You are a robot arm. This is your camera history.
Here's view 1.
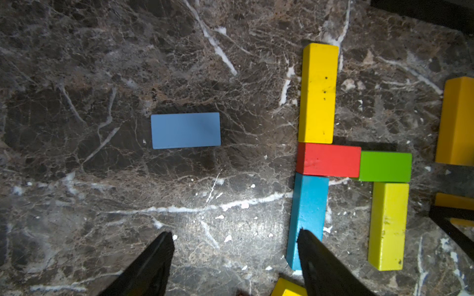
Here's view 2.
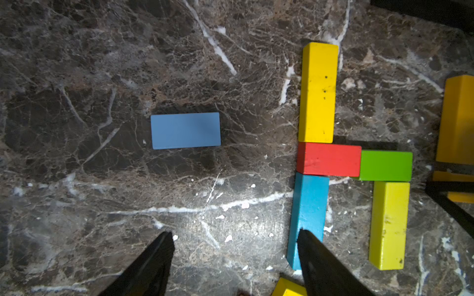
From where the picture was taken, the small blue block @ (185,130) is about 14.9cm away.
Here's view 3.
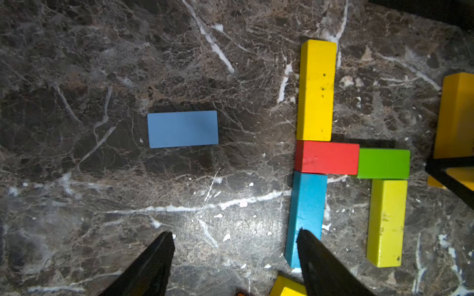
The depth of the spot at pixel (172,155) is 16.1cm.
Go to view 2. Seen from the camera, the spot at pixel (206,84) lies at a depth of 16.3cm.
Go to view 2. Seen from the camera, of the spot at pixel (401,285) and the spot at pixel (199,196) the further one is the spot at pixel (401,285).
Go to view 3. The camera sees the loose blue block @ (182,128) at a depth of 14.8cm.
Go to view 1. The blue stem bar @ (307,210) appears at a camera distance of 16.3cm.
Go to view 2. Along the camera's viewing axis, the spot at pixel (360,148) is 16.7cm out.
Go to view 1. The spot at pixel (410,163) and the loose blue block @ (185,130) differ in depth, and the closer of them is the loose blue block @ (185,130).
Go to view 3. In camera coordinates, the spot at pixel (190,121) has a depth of 14.8cm.
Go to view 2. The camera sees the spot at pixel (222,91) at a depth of 16.5cm.
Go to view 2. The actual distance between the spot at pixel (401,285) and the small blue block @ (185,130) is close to 29.7cm.
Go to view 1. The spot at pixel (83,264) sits 15.6cm from the camera.
